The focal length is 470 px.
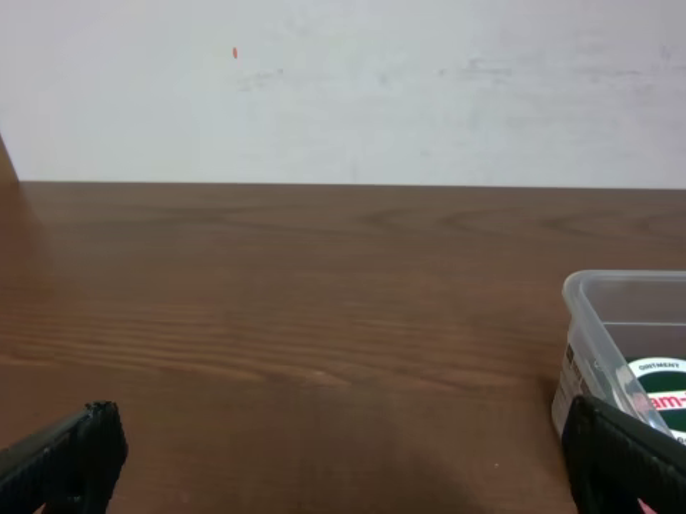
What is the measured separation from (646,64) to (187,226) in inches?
21.39

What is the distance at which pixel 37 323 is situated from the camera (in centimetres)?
39.2

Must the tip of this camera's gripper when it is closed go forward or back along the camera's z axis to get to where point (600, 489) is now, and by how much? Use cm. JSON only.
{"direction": "back", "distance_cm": 2.5}

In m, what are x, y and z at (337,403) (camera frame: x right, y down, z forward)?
(-0.004, 0.099, 0.312)

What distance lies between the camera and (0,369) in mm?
346

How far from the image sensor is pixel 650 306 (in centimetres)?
28.0

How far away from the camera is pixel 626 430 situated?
0.072 metres

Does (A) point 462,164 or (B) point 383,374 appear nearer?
(B) point 383,374

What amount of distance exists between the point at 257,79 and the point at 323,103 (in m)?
0.085

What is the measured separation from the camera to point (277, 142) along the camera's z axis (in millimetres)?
602

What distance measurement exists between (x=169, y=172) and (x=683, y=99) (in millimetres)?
639

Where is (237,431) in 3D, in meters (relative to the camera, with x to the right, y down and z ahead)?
(-0.067, 0.112, 0.293)

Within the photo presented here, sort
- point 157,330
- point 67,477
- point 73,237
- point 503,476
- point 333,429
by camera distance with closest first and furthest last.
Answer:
1. point 67,477
2. point 503,476
3. point 333,429
4. point 157,330
5. point 73,237

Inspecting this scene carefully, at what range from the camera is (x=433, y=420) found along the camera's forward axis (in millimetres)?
298

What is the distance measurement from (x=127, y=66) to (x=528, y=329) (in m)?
0.548

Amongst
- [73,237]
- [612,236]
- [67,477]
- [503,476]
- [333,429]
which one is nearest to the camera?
[67,477]

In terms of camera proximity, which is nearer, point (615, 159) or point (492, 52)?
point (492, 52)

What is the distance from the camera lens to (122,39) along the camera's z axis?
1.817 ft

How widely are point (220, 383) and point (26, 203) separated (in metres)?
0.470

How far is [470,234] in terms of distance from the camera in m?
0.503

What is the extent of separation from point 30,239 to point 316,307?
1.195 feet

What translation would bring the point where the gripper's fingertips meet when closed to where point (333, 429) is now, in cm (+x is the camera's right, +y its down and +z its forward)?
(-0.3, 7.5, 19.9)

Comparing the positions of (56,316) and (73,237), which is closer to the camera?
(56,316)

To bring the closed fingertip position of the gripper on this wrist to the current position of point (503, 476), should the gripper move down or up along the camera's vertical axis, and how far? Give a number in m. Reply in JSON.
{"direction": "down", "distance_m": 0.091}

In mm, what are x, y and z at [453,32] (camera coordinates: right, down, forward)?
(122, -249, 513)

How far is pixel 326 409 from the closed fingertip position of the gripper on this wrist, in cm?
22.3

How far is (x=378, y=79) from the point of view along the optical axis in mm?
548
